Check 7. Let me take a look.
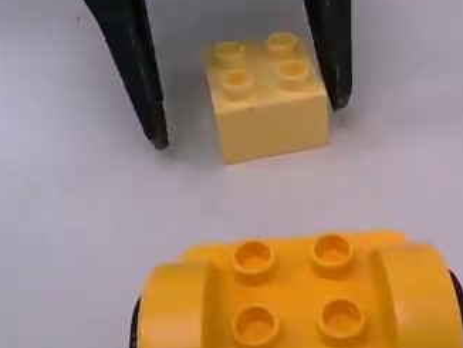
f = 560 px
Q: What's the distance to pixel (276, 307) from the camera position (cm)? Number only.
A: 10.6
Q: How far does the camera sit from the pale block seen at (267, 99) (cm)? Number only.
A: 15.7
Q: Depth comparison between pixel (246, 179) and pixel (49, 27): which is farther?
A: pixel (49, 27)
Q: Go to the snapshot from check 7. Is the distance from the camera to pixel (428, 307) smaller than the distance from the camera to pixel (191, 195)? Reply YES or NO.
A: YES.
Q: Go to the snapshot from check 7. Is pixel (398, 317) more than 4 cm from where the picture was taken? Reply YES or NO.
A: YES.
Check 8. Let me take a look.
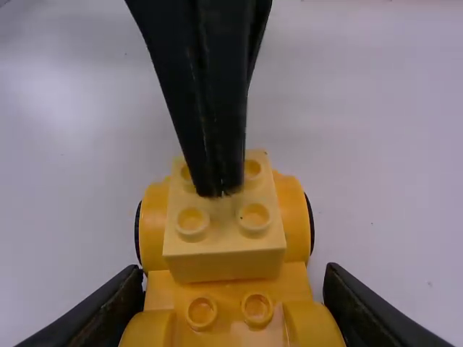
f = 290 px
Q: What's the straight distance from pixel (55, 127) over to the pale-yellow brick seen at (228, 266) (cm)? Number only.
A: 15.0
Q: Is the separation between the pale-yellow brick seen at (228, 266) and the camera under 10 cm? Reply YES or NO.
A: YES.
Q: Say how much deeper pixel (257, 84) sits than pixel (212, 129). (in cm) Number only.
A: 13.5
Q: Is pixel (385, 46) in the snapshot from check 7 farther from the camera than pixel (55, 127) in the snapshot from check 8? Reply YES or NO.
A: YES.
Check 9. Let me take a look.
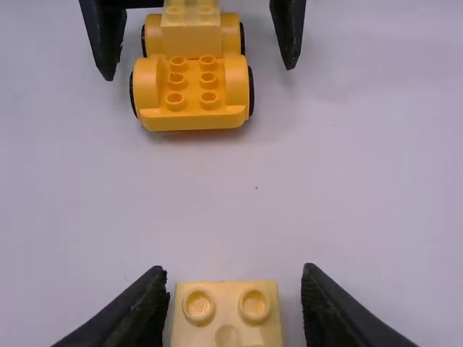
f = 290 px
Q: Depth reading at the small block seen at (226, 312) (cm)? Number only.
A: 8.2
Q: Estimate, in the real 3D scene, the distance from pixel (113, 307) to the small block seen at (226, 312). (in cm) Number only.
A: 3.2
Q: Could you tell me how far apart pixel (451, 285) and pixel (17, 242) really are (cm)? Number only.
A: 17.3
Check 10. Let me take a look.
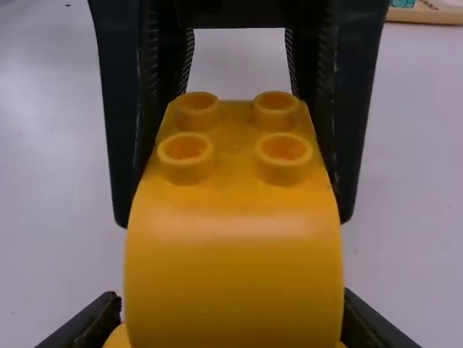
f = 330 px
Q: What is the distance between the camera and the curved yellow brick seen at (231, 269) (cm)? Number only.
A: 4.8
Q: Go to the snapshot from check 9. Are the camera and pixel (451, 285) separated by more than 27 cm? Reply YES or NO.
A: NO.
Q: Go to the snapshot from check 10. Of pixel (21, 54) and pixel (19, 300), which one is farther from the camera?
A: pixel (21, 54)
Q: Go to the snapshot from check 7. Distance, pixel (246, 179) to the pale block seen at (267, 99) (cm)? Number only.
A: 2.4
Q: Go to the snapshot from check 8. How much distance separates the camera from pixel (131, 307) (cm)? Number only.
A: 8.4
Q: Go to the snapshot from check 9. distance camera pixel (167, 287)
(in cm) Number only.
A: 10.6
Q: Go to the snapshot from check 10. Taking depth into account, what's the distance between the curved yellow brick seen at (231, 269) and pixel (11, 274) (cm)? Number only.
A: 10.7
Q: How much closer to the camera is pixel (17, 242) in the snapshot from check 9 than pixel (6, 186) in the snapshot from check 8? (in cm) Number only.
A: 2.4
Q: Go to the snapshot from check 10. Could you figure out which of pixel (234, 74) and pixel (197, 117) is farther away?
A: pixel (234, 74)
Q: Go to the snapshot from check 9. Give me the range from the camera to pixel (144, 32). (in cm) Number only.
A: 16.1
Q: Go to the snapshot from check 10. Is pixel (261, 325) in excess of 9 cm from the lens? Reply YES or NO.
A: NO.
